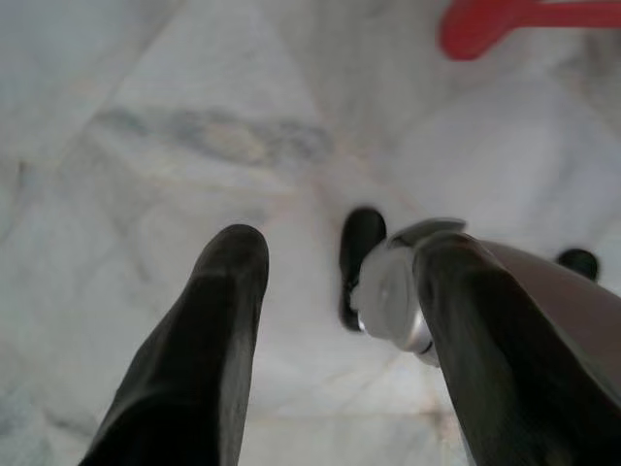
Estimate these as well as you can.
Q: From where this photo was taken, how far away is the spot at pixel (x=238, y=142) in cm? Format: JSON
A: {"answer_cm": 61.5}
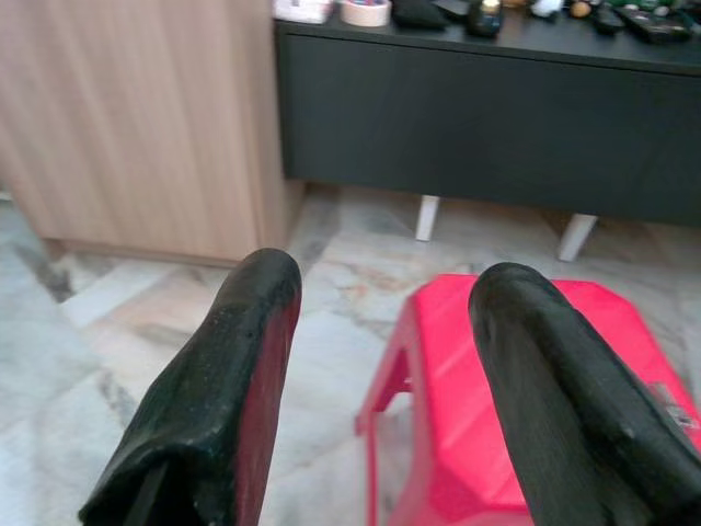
Q: From where this photo was taken, how far away is the spot at pixel (x=296, y=235) in cm? Format: JSON
A: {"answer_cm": 121.4}
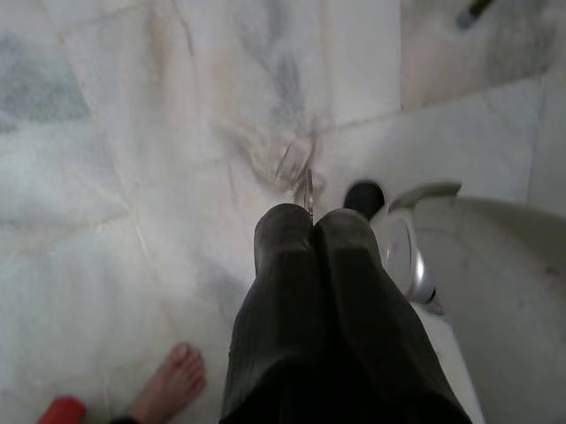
Q: From where this photo was taken, how far away is the spot at pixel (x=11, y=78) in cm? Format: JSON
A: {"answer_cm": 58.6}
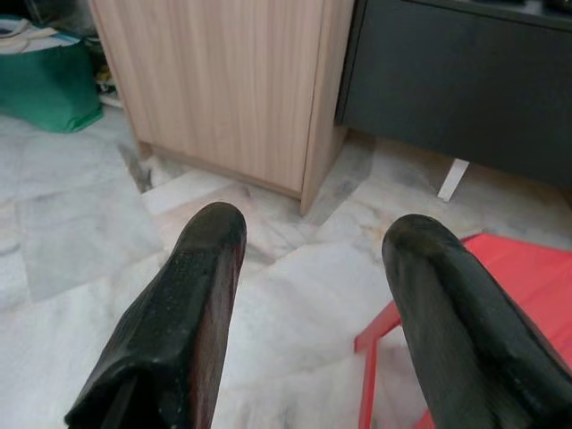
Q: From where this photo was taken, how far away is the spot at pixel (x=283, y=400) in cm? Format: JSON
A: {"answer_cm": 70.0}
